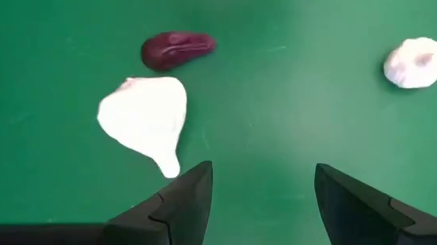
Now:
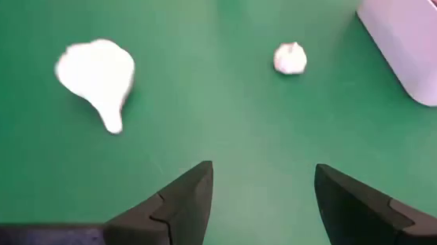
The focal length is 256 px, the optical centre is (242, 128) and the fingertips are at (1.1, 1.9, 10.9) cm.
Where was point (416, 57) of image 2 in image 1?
out of view
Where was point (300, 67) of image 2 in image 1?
[429, 81]
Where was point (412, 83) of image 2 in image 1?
out of view
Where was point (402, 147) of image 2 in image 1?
out of view
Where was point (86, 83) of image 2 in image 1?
[133, 134]
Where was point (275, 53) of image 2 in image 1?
[392, 55]
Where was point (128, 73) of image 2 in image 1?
[181, 110]
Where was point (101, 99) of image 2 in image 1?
[153, 148]
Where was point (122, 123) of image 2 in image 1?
[179, 165]
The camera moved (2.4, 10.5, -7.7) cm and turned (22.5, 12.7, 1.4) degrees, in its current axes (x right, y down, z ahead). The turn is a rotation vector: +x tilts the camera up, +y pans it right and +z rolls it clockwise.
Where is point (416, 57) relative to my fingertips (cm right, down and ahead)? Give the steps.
Same point in image 1: out of view, so can't triangulate
Estimated depth ≈ 26.9 cm
Right of the camera ≈ 18.6 cm
Down from the camera ≈ -7.6 cm
From the fingertips = (right, down, depth) - fingertips = (18.6, -7.6, 26.9) - (1.1, 1.9, 10.9) = (17.5, -9.5, 16.0) cm
Between the fingers? no
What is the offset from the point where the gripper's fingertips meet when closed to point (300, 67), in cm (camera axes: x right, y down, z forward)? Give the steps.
Same point in image 1: (429, 81)
Lens distortion: small
Corrected for the turn = (429, 81) rotated by (-22.5, -12.7, -1.4) degrees = (353, 179)
Parallax in y = 179 - 67 = 112 px
Pixels from centre = 179 - 128 = 51 px
Depth = (focal length · move down - pixels from centre · move ahead) / parallax = (256 · 10.5 - 51 · (-7.7)) / 112 = (2688 - (-392.7)) / 112 = 3080.7 / 112 = 27.5 cm
Right of the camera = (x - centre x) · depth / focal length = (300 - 242) · 27.5 / 256 = 6.2 cm
Down from the camera = (y - centre y) · depth / focal length = (67 - 128) · 27.5 / 256 = -6.6 cm
From the fingertips = (right, down, depth) - fingertips = (6.2, -6.6, 27.5) - (1.1, 1.9, 10.9) = (5.1, -8.5, 16.6) cm
Between the fingers? no
